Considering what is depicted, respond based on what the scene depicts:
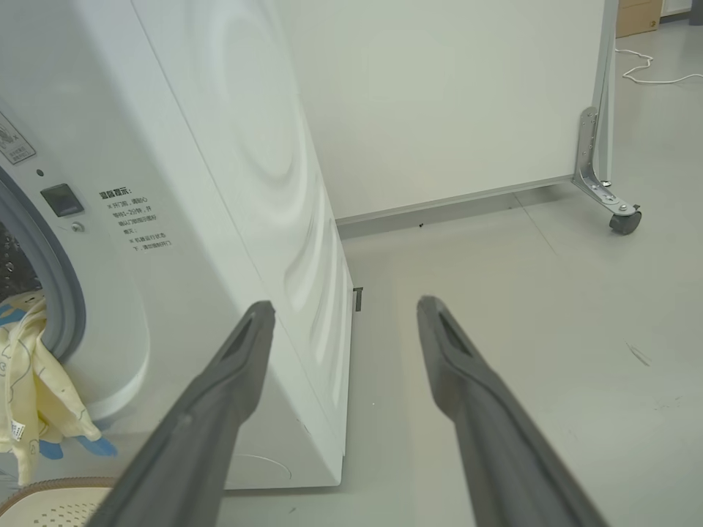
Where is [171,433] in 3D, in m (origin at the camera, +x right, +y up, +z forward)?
(-0.031, -0.029, 0.061)

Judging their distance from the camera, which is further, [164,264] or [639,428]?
[639,428]

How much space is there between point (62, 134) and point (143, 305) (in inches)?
5.17

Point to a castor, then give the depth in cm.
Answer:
(625, 219), 70.9 cm

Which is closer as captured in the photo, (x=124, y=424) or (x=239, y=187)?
(x=239, y=187)

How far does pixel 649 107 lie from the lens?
1090 millimetres

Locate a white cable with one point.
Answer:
(685, 77)

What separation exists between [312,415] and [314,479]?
0.12 metres

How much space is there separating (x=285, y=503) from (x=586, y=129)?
879mm

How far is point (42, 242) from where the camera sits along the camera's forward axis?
0.886ft

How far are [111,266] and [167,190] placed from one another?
0.357ft

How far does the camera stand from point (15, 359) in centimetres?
33.2

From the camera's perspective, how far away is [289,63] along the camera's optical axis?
1.701 feet

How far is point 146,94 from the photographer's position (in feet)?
0.67

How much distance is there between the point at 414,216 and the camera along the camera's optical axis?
0.94 metres

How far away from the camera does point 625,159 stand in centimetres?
91.8

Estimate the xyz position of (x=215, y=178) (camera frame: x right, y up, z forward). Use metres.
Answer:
(-0.103, 0.064, 0.269)

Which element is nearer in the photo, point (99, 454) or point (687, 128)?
point (99, 454)

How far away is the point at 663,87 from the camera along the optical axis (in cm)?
117.6
